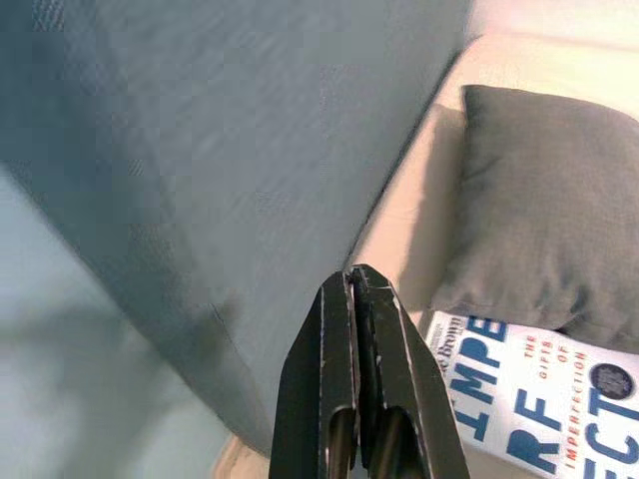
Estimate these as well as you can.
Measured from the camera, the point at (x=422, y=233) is 52.5 centimeters away.
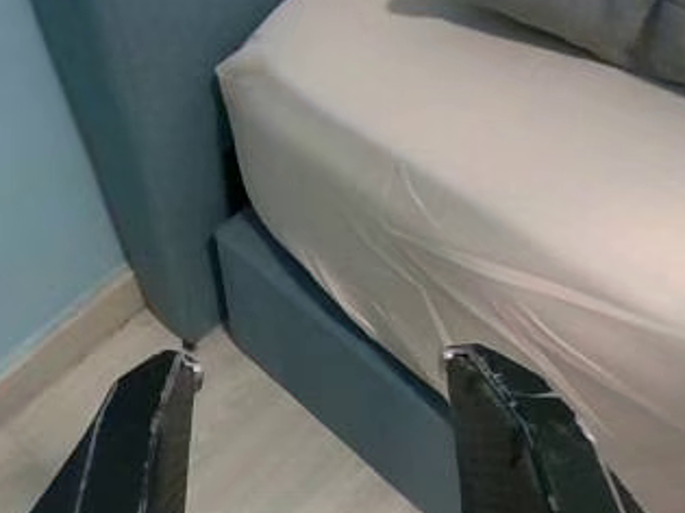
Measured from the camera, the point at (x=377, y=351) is 69.7 centimeters away.
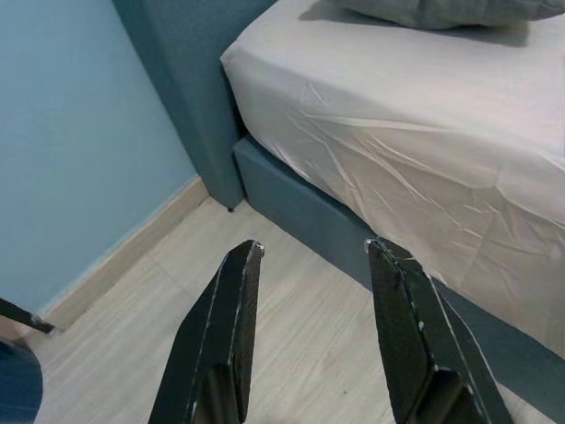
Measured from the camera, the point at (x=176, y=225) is 87.4 centimeters away.
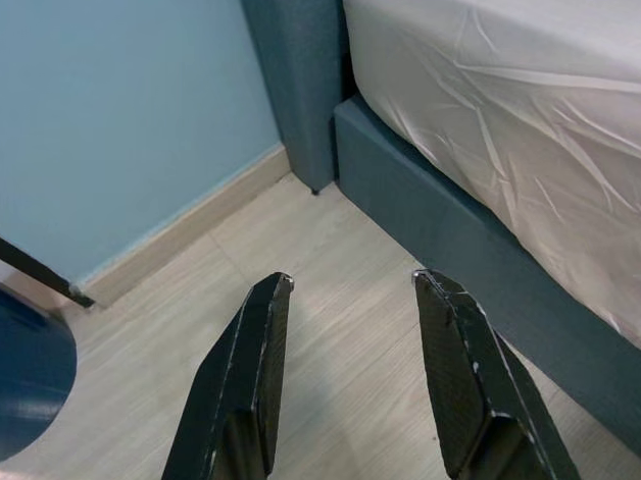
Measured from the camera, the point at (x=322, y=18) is 48.4 centimeters away.
